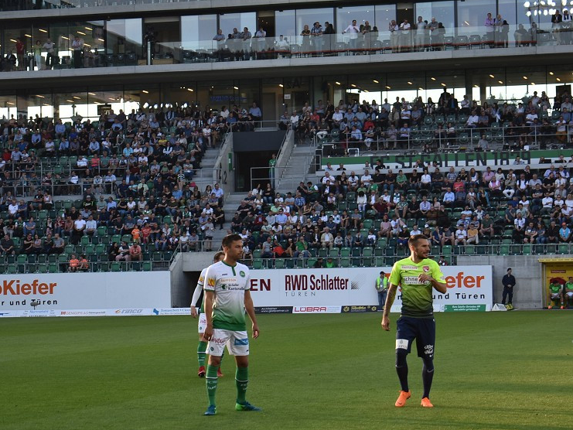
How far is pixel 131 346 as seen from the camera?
23166 mm

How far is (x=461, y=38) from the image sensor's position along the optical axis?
53442mm

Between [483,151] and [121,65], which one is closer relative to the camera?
[483,151]

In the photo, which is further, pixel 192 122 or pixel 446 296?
pixel 192 122

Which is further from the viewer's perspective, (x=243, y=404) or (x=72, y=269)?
(x=72, y=269)

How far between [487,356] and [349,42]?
122 ft

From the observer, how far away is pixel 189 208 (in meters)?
46.0

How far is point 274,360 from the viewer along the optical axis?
62.1 ft

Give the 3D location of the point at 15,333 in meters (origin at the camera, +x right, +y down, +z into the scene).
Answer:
(-7.97, 3.49, 29.25)

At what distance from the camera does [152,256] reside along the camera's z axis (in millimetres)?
41708

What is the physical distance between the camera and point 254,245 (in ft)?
137

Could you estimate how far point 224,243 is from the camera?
1186 centimetres

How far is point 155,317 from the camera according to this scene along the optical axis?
3804 cm

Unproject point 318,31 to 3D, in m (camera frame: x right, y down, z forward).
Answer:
(1.77, -10.05, 55.07)

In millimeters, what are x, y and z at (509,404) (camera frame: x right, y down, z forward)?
(2712, 2306, 12236)

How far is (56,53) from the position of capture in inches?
2268

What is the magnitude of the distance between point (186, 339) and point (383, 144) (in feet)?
89.2

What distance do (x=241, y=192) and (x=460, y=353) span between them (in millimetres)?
34110

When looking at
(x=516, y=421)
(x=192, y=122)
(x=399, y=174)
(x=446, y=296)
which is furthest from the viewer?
(x=192, y=122)

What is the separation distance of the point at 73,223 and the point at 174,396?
32.5m

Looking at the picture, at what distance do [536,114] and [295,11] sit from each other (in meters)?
15.1

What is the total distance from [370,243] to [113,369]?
23.7 meters

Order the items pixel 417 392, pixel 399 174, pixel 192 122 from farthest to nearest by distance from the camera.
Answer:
pixel 192 122, pixel 399 174, pixel 417 392
